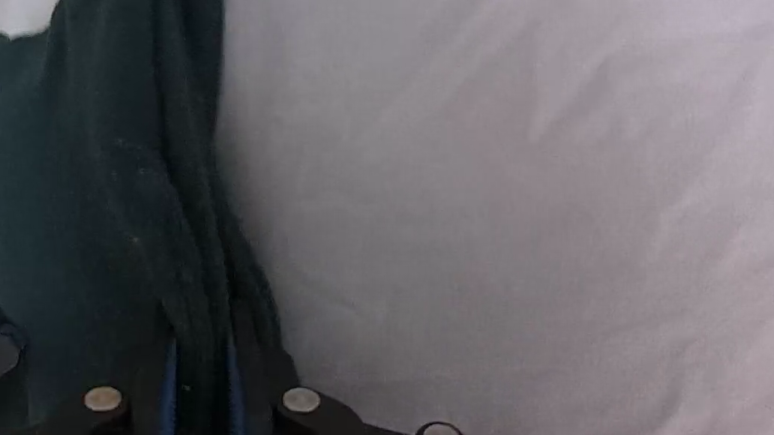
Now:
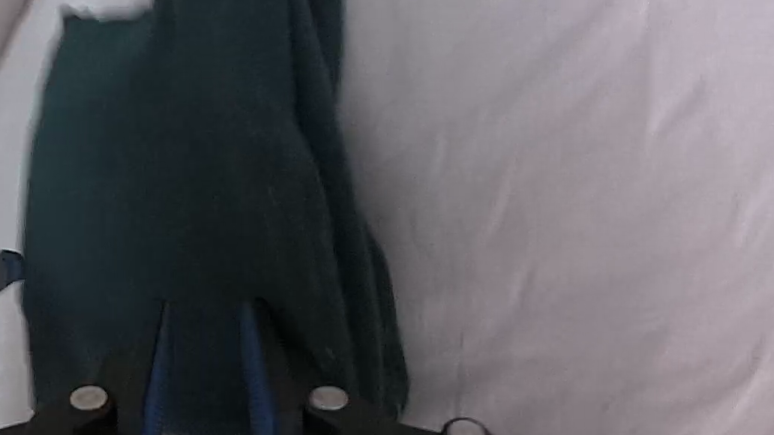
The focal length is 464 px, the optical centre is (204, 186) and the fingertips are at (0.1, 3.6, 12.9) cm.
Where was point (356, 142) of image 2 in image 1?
[237, 159]
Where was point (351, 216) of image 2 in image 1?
[217, 244]
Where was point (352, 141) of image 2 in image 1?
[230, 158]
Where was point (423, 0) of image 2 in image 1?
out of view
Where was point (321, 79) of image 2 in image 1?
[187, 105]
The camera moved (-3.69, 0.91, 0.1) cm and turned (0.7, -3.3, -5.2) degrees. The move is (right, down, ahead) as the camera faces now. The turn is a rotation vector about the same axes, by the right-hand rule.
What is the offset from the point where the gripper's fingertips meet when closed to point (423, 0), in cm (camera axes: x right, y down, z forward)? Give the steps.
Match in image 1: out of view, so can't triangulate
Depth ≈ 16.3 cm
Right of the camera ≈ 8.9 cm
Down from the camera ≈ -7.6 cm
Offset = (right, down, depth) - fingertips = (8.9, -7.6, 16.3) - (0.1, 3.6, 12.9) = (8.8, -11.2, 3.4) cm
Between the fingers? no
